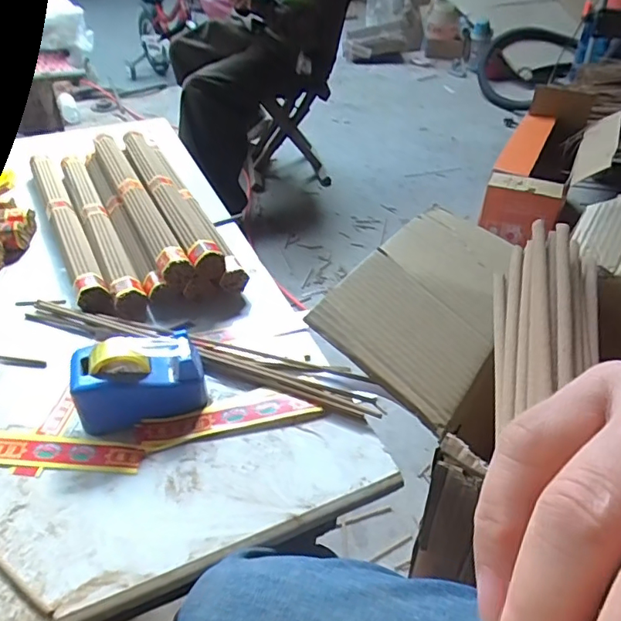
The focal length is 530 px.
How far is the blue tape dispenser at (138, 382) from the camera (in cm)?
43.5
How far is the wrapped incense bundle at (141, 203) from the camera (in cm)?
63.0
